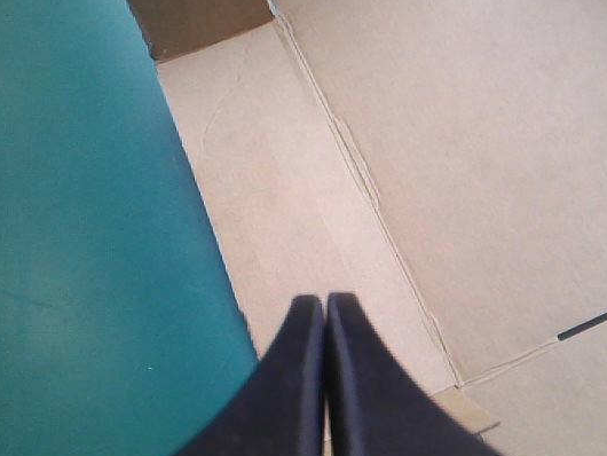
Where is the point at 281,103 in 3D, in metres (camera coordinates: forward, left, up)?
(0.405, 0.016, 0.090)

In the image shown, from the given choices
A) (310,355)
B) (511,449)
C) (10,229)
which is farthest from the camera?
(10,229)

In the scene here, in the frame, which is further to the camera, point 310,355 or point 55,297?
point 55,297

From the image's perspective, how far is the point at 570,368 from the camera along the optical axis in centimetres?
30.4

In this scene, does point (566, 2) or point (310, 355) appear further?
point (566, 2)

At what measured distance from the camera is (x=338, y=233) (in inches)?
13.98

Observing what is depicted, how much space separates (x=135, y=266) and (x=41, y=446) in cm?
10.8

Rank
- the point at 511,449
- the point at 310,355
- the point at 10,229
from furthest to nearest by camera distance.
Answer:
1. the point at 10,229
2. the point at 511,449
3. the point at 310,355

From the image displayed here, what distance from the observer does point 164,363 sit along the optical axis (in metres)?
0.333

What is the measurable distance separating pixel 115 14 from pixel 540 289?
391 millimetres

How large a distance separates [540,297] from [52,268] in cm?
29.7

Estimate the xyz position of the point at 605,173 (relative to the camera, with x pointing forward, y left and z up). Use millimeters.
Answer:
(349, -188, 34)

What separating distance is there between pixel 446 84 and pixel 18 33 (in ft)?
1.162

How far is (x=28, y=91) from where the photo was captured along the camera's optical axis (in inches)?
17.47

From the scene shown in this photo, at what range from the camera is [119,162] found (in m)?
0.402

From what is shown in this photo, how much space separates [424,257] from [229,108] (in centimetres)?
17.9

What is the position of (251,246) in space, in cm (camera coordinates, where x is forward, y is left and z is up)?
(35.8, 3.3, -1.2)

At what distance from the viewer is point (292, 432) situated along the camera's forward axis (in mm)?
72

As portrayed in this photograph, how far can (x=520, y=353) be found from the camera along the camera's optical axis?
310 mm

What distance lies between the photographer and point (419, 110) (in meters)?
0.387

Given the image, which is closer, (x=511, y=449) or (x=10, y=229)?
(x=511, y=449)

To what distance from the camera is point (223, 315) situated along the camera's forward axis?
341 millimetres

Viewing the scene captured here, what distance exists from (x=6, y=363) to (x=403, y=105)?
11.69 inches
